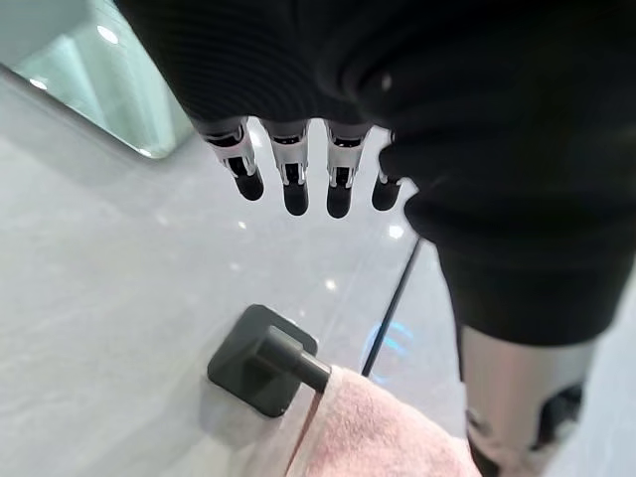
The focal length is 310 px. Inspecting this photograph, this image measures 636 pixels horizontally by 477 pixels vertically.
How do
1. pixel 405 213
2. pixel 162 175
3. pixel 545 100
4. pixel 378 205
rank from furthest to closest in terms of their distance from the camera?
pixel 162 175 → pixel 378 205 → pixel 405 213 → pixel 545 100

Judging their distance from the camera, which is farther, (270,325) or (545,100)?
(270,325)

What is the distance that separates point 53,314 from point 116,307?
0.123 ft

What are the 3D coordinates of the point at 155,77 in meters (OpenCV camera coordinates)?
(-0.169, -0.180, 0.307)

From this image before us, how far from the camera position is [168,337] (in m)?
0.23

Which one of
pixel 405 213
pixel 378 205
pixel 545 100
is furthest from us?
pixel 378 205

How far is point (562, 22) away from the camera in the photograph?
40 mm

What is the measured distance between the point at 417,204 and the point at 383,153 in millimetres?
15

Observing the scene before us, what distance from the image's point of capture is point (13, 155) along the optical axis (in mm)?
239

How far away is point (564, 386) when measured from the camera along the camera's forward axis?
0.07m

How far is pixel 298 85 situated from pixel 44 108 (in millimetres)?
309

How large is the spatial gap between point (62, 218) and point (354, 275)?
0.24 meters

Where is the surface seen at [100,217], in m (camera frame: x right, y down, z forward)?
(-0.177, -0.032, 0.244)

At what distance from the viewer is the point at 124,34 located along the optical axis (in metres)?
0.31

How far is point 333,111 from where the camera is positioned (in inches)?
3.39

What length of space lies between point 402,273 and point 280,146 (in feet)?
0.70

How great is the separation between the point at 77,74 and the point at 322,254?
0.28 meters

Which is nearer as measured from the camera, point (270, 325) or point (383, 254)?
point (270, 325)

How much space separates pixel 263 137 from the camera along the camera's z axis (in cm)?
32.2

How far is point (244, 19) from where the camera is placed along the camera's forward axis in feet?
0.20

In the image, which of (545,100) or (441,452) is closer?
(545,100)

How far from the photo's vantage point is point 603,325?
0.06m

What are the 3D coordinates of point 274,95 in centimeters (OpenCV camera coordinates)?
(-1.3, -4.3, 8.2)
